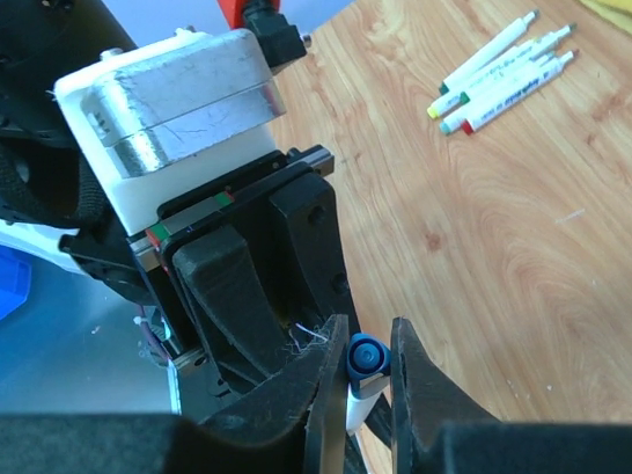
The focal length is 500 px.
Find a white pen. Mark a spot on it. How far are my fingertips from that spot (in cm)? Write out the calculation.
Where the fingertips would meet: pixel (371, 331), depth ≈ 14.9 cm
White pen: pixel (509, 94), depth ≈ 39.6 cm
Forward = object depth - fingertip depth = 39.6 - 14.9 = 24.7 cm
Right of the fingertips ≈ 10.1 cm
Down from the fingertips ≈ -15.6 cm
Straight-line distance = sqrt(forward^2 + right^2 + down^2) = sqrt(24.7^2 + 10.1^2 + (-15.6)^2) = 30.9 cm
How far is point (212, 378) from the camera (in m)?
0.43
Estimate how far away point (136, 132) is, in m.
0.11
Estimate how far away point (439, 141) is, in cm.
42.2
